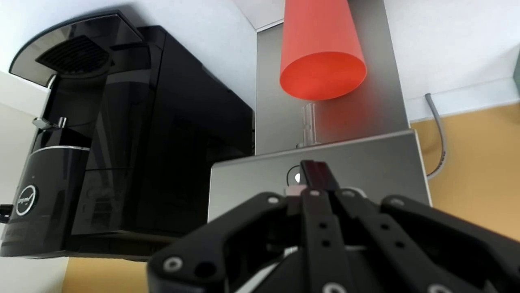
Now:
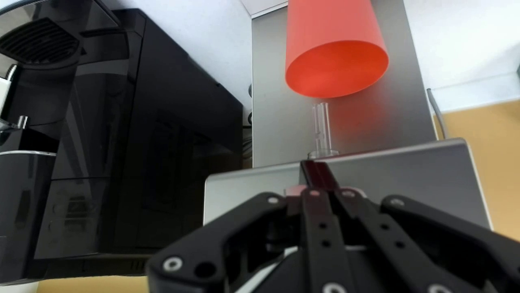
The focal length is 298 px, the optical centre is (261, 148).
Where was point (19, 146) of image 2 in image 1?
[60, 142]
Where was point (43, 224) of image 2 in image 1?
[79, 206]
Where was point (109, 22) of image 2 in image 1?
[134, 37]
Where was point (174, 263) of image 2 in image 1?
on the gripper
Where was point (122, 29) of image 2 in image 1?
[145, 44]
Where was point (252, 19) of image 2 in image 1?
[257, 33]
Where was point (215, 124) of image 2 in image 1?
[226, 126]
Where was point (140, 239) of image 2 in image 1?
[157, 223]
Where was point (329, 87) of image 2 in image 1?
[319, 91]
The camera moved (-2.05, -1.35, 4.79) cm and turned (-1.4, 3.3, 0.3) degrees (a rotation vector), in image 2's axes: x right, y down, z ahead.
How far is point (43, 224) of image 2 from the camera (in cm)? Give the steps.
Match in image 1: (79, 206)
Lens distortion: small
Corrected for the turn = (79, 206) rotated by (1.4, -3.3, -0.3) degrees = (56, 202)
Shift in y = 202 - 224 = -22 px
Pixels from centre = 202 - 148 = 54 px
Depth = (focal length * move down - pixels from centre * move ahead) / shift = (298 * (-1.35) - 54 * 4.79) / (-22) = (-402.3 - 258.66) / (-22) = -660.96 / (-22) = 30.0 cm
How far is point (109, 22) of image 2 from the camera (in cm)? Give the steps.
Match in image 1: (134, 37)
Lens distortion: small
Corrected for the turn = (134, 37) rotated by (1.4, -3.3, -0.3) degrees = (111, 26)
Shift in y = 26 - 22 = 4 px, too small to triangulate
Depth: about 37.8 cm
